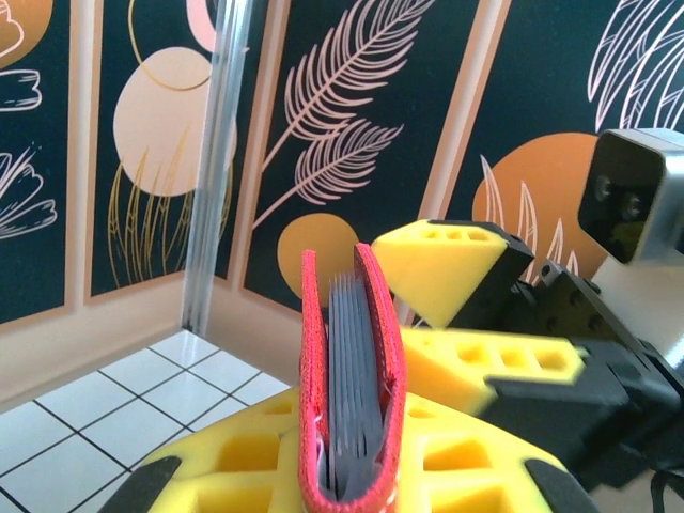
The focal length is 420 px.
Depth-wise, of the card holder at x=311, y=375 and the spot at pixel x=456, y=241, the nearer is the card holder at x=311, y=375.
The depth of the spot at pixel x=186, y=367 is seven hundred fifty-eight millimetres.
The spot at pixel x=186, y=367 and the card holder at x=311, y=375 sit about seven hundred sixty millimetres from each other.
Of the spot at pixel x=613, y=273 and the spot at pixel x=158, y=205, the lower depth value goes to the spot at pixel x=613, y=273.
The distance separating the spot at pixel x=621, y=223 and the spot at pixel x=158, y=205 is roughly seven hundred forty-four millimetres.
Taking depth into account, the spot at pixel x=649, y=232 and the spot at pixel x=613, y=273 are forty-three millimetres apart.
